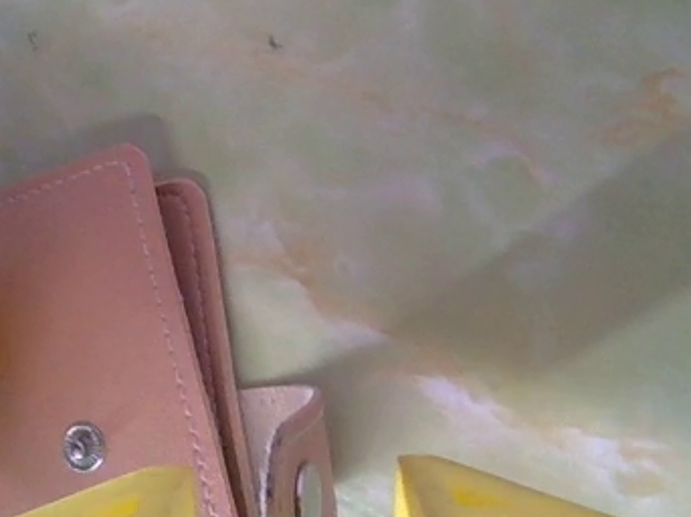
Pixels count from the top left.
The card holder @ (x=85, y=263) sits 76mm from the gripper's fingertips.
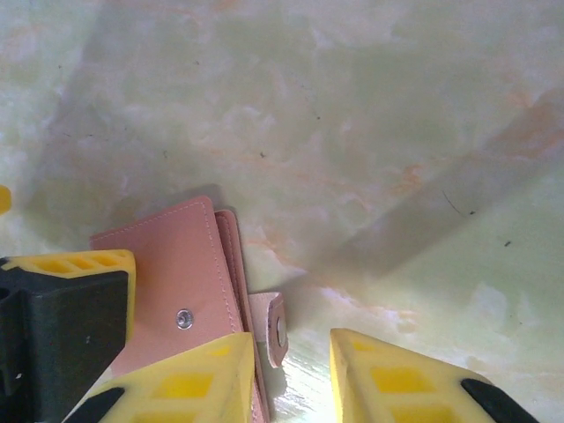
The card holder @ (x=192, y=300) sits 83mm from the gripper's fingertips.
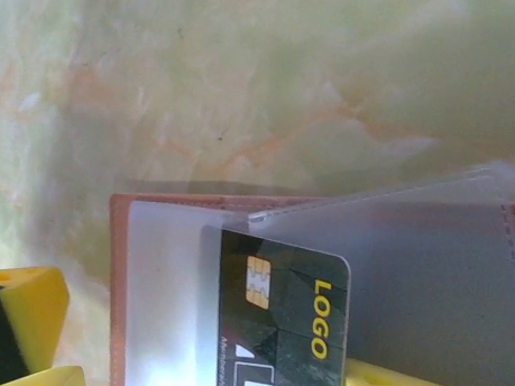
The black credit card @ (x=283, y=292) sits 26mm from the gripper's fingertips.
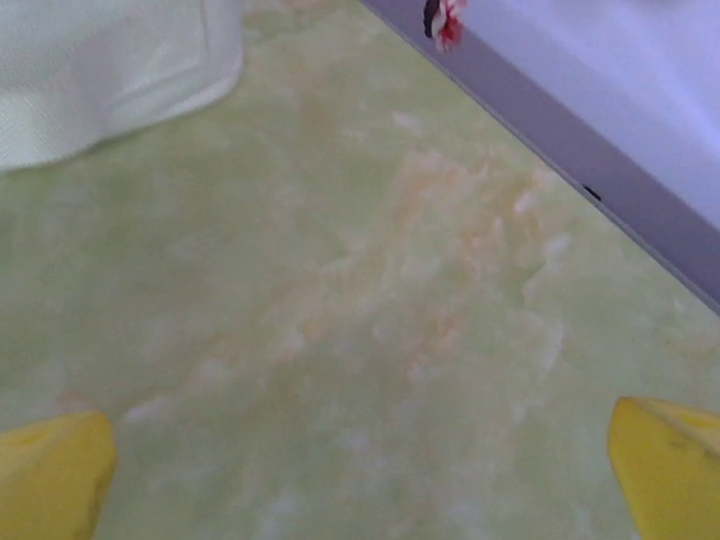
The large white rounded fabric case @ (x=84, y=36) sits 162mm from the gripper's fingertips.
